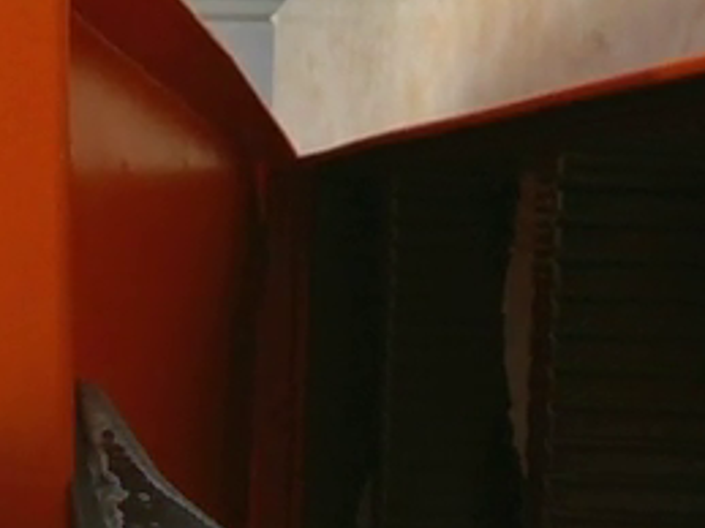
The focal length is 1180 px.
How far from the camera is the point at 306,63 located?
691 millimetres

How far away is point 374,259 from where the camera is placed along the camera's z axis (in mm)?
406

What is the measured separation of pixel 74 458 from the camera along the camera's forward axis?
111 millimetres

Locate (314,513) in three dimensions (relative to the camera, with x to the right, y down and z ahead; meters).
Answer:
(-0.014, 0.083, 0.403)

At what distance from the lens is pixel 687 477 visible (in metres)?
0.213

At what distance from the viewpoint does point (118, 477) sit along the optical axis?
4.15 inches

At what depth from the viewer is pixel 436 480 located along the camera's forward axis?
31.2 centimetres

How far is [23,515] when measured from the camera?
110 millimetres

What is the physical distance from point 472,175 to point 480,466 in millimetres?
73

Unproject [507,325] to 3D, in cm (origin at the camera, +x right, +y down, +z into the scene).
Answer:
(3.6, 1.5, 31.7)

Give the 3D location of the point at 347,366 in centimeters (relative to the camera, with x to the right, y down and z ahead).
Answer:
(-0.4, 3.4, 40.6)

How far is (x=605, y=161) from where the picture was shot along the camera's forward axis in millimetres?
215

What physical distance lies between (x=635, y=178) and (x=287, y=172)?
7.62 inches

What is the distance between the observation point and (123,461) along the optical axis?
0.359 feet

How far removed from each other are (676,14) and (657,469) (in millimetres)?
110
